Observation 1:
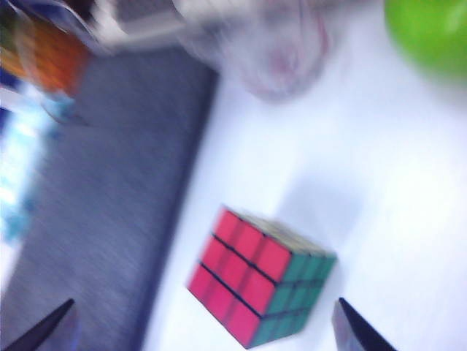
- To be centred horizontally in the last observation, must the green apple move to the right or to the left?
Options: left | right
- left
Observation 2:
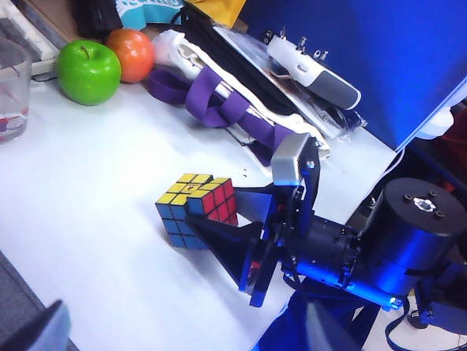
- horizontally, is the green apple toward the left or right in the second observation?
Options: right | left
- left
